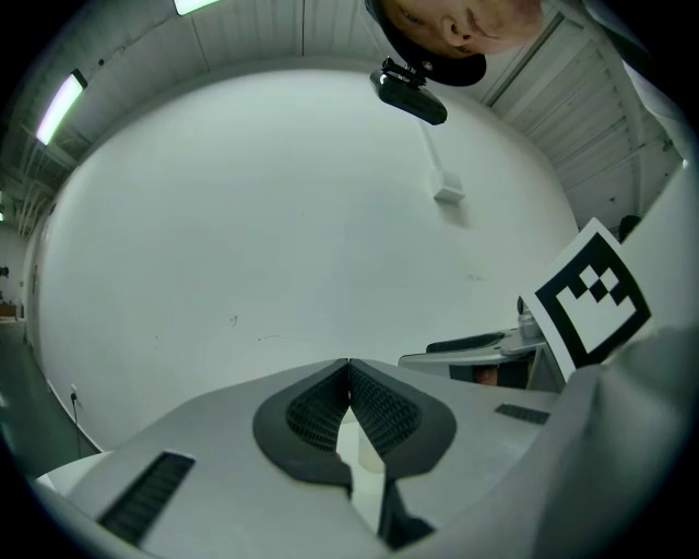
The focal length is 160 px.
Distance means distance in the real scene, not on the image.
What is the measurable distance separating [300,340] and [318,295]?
0.311ft

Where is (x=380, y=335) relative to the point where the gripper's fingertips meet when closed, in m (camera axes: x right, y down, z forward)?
(0.057, 0.062, 0.218)

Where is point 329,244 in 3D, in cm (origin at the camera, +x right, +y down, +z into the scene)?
(-4.0, -7.4, 33.2)

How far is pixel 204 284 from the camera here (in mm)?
284

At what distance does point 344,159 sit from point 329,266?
0.918 ft

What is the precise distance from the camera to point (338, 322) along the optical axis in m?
0.32

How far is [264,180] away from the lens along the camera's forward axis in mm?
325

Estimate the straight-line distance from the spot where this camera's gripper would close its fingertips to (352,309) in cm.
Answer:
21.5

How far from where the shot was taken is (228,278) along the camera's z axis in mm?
294

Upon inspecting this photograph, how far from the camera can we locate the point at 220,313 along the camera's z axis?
0.932ft

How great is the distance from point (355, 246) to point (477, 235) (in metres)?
0.37

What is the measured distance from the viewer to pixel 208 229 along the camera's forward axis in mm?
295

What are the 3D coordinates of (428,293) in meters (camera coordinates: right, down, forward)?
(0.182, 0.030, 0.353)

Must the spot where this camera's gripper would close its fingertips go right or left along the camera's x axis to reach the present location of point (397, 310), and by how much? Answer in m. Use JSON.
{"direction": "right", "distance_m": 0.094}

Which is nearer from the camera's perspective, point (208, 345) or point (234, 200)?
point (208, 345)

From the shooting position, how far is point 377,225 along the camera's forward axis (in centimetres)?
35.2

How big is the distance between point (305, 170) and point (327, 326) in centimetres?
35.8

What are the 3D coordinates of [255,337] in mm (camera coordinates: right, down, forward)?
(-186, 115, 291)

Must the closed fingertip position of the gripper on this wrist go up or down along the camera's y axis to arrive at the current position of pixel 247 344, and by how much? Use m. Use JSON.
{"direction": "down", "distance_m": 0.075}

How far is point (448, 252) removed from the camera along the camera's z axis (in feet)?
1.23

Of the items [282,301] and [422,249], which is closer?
[282,301]

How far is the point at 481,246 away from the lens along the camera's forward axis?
397 mm

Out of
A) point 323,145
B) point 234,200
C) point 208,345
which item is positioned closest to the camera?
point 208,345

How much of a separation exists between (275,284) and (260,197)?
7.98 inches

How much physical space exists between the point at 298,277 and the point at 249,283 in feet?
0.33

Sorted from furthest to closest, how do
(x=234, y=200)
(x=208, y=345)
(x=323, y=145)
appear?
(x=323, y=145), (x=234, y=200), (x=208, y=345)

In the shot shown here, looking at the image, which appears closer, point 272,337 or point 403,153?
point 272,337
